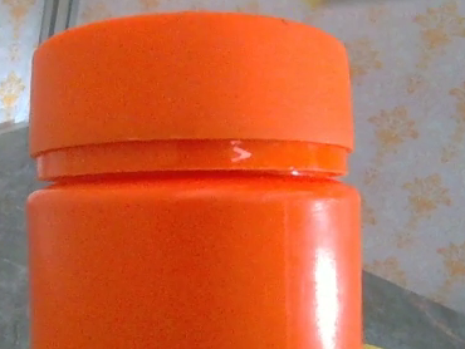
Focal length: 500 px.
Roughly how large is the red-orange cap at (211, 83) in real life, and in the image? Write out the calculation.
Real size ≈ 4.2 cm
Edges: (32, 87), (348, 81)
Size in pixels = √((348 − 32)² + (87 − 81)²) = 316 px
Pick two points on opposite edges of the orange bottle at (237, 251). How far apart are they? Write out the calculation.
Real size ≈ 4.4 cm
Edges: (30, 251), (360, 251)
Size in pixels = 360 − 30 = 330 px
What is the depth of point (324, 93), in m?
0.06
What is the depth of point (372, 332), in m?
0.48
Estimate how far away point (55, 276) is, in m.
0.06
